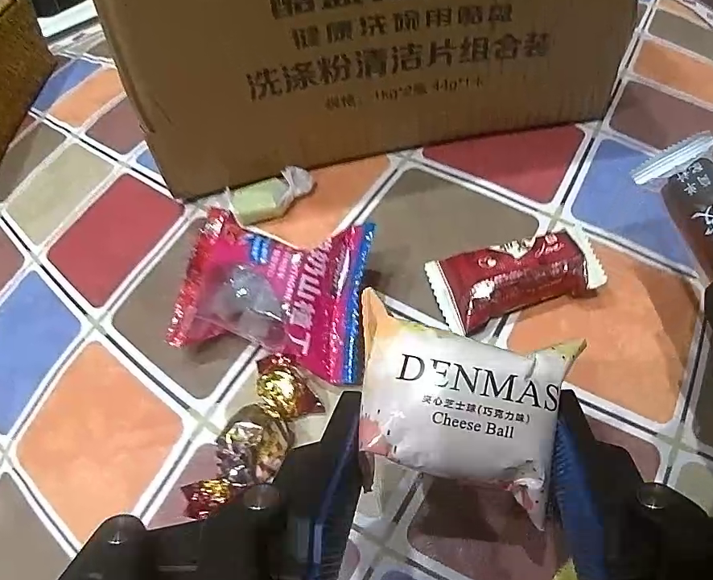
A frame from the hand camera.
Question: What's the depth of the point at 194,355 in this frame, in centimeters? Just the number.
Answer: 18.6

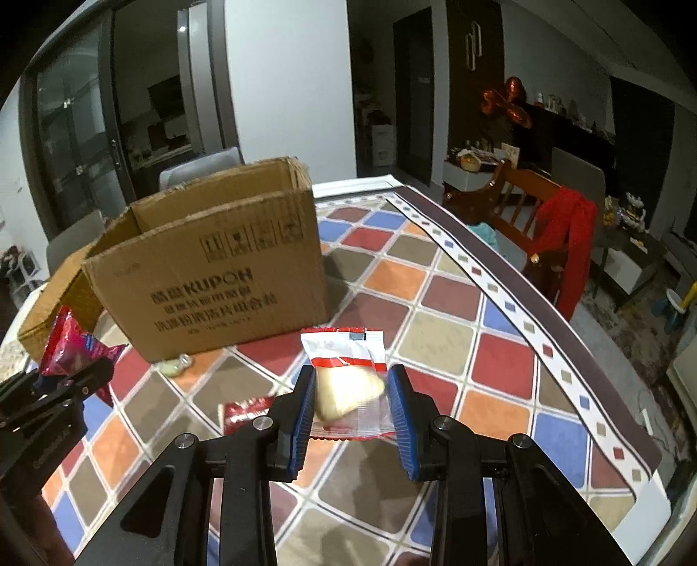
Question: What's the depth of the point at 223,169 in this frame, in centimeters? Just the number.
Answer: 86.5

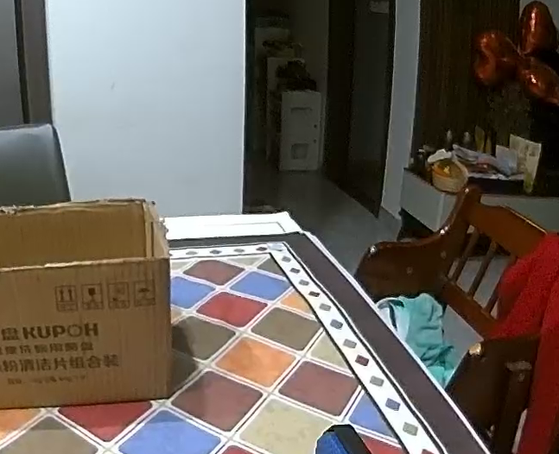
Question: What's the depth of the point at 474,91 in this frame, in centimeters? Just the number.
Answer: 268.0

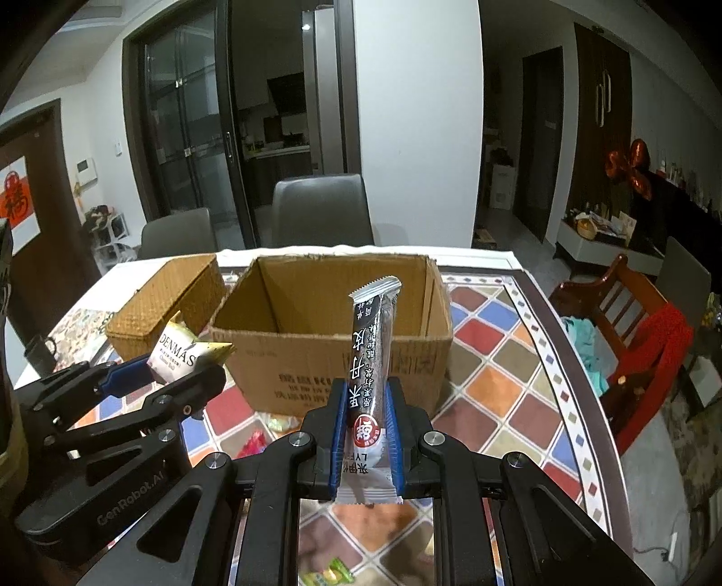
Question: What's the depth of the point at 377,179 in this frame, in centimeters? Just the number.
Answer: 127.2

